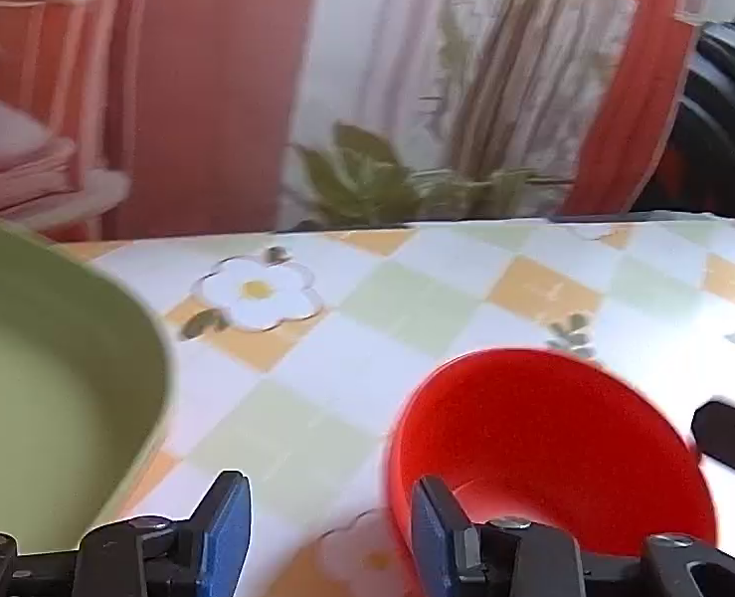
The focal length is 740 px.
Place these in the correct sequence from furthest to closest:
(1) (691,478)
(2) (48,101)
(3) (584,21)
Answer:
(3) (584,21)
(2) (48,101)
(1) (691,478)

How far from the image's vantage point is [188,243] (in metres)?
0.382

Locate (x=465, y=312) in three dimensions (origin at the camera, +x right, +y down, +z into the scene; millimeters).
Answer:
(50, 7, 374)

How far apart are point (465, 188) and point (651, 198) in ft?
0.926

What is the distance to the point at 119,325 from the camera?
264 mm

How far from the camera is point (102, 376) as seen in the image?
26.6 centimetres

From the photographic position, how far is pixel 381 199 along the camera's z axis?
1.897ft

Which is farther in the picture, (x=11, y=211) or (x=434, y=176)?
(x=434, y=176)

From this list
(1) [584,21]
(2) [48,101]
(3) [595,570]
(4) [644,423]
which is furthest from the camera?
(1) [584,21]

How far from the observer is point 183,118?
0.455 metres

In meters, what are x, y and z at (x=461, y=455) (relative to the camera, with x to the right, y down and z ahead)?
(0.035, 0.058, 0.272)

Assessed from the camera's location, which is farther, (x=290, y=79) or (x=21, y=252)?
(x=290, y=79)

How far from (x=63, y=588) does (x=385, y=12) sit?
45.0cm

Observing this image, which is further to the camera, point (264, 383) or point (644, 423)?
point (264, 383)

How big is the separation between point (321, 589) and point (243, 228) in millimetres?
337

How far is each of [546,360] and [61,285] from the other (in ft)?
0.607

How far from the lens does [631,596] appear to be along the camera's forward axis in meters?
0.091

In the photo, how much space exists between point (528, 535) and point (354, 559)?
17.1cm

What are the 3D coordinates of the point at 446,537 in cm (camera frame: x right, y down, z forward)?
(1.2, 3.7, 11.0)

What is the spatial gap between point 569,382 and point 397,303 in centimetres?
11.9

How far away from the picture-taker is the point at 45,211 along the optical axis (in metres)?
0.437

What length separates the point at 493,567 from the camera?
4.04 inches

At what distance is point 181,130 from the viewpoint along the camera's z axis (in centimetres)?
46.1
